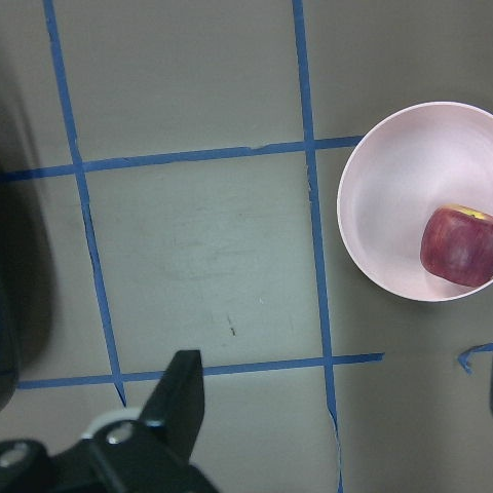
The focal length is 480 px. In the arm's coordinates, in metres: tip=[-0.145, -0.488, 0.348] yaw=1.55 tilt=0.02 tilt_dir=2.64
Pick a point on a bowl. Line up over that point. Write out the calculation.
Bowl: pixel (433, 154)
Spot straight below the gripper: (326, 220)
Offset right in the image: about 0.109 m
Offset up in the image: about 0.065 m
Image right, in the arm's axes = (cos(yaw), sin(yaw)) = (cos(1.55), sin(1.55)) = (0.021, 1.000)
Image up, in the arm's axes = (-sin(yaw), cos(yaw)) = (-1.000, 0.021)
Move = offset right * image right + offset up * image up = 0.109 * (0.021, 1.000) + 0.065 * (-1.000, 0.021) = (-0.063, 0.110) m
Goal = tip + move = (-0.145, -0.488) + (-0.063, 0.110) = (-0.208, -0.378) m
Length of the move = sqrt((-0.063)^2 + 0.110^2) = 0.127 m
Lined up before moving (within 0.02 m)? 0.127 >= 0.02, so no
